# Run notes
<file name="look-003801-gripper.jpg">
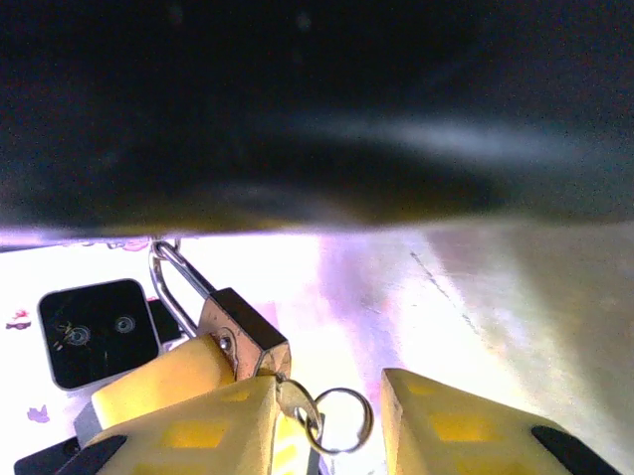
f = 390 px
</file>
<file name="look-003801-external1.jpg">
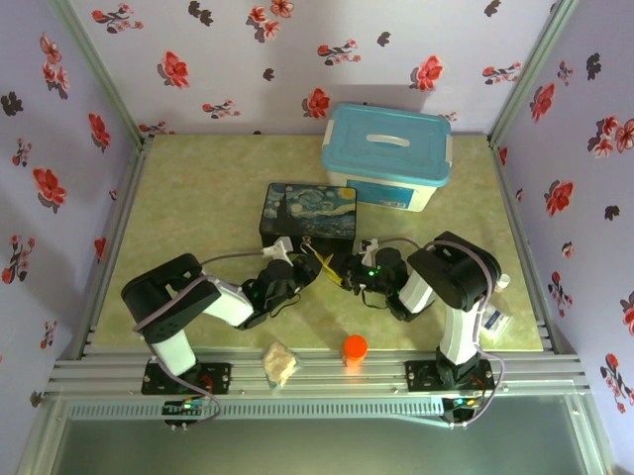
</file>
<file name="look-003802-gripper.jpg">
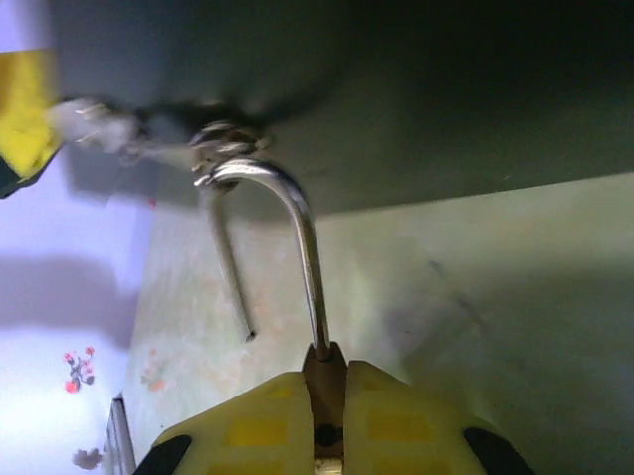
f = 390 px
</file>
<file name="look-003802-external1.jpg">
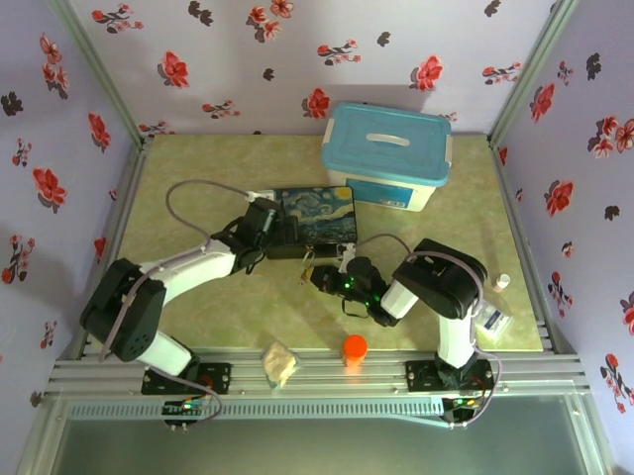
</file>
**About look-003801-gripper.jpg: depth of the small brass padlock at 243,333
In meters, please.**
0.091 meters.

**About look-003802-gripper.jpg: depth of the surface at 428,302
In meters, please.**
0.098 meters.

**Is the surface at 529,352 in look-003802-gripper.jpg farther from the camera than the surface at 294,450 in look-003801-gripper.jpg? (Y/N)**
N.

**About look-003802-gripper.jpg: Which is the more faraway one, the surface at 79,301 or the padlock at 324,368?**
The surface at 79,301.

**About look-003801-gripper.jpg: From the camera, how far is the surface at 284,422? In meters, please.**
0.109 meters.

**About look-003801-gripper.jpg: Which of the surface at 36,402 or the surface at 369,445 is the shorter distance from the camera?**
The surface at 369,445.

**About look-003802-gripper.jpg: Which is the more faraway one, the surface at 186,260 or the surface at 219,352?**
The surface at 186,260.

